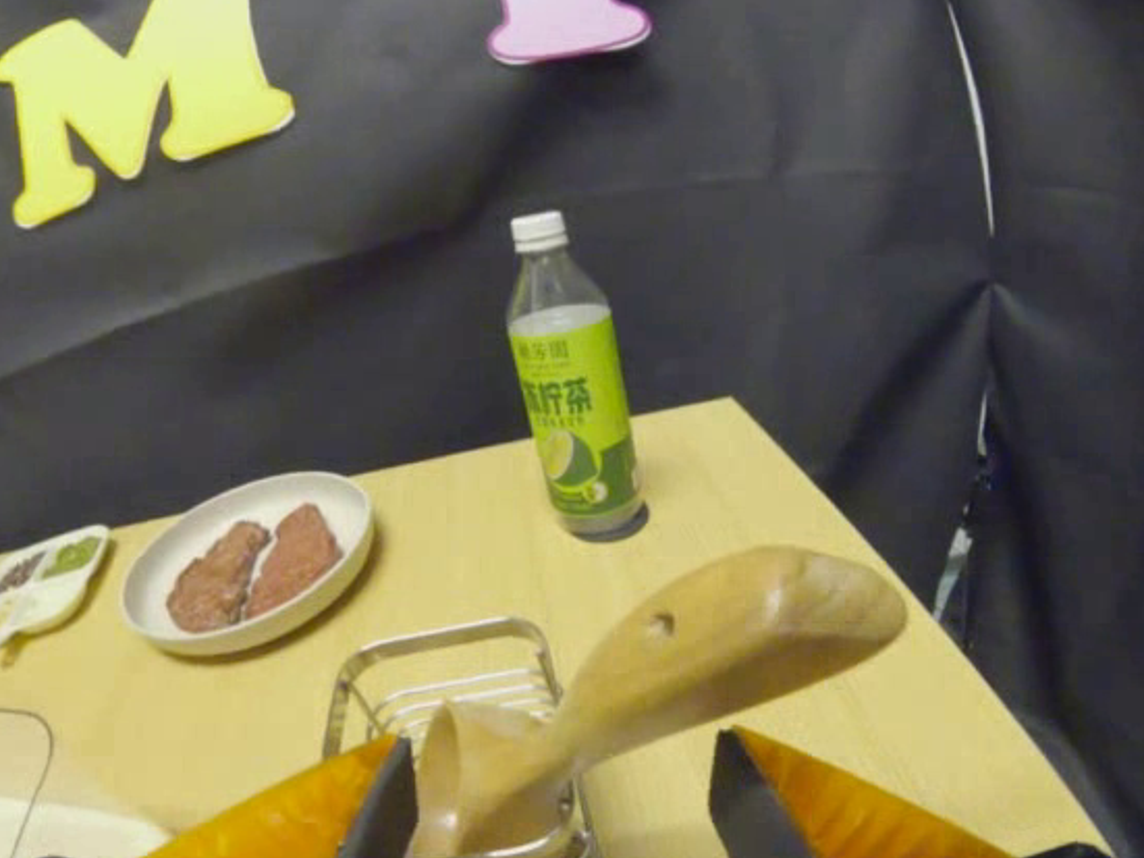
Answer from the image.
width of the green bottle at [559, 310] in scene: 56 millimeters
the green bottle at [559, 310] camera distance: 350 millimeters
